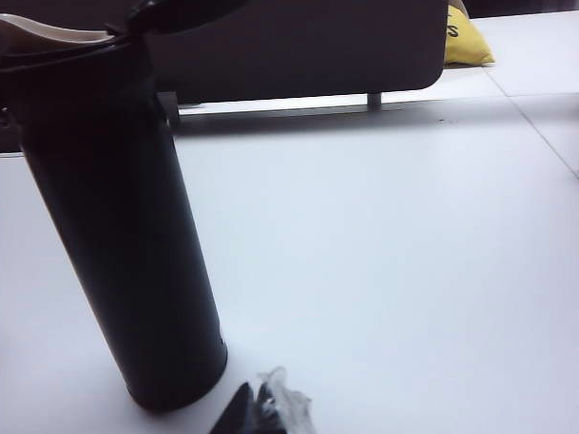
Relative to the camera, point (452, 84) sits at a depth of 75.8 centimetres.
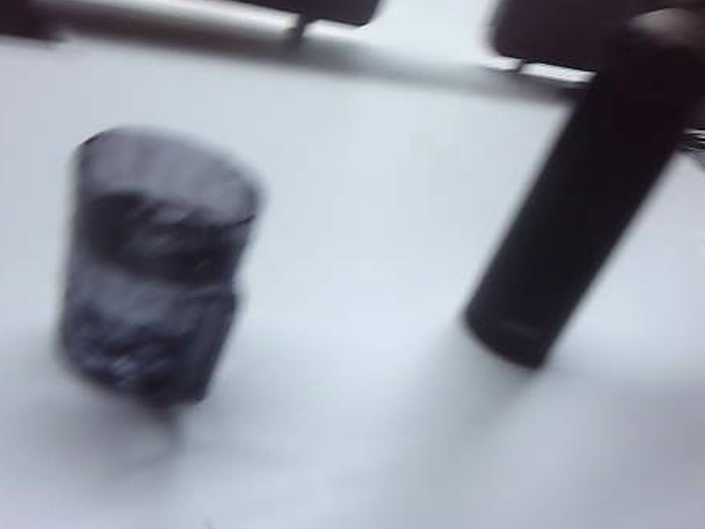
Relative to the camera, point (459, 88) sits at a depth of 93.9 centimetres.
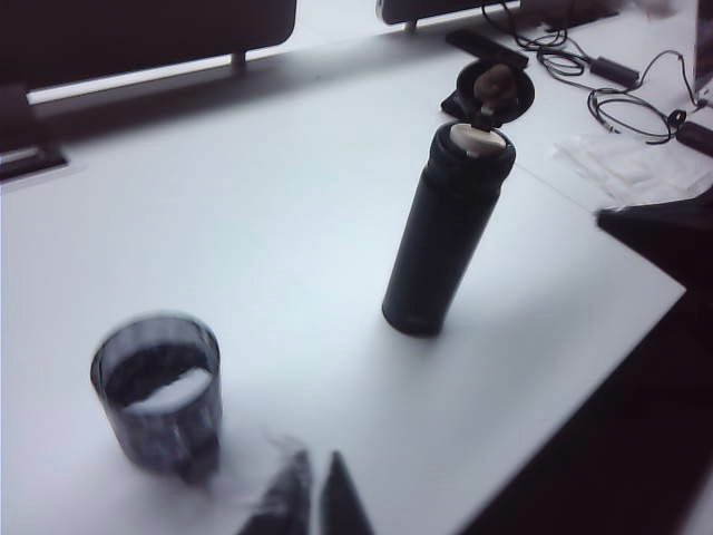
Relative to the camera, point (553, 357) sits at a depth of 51.0 centimetres.
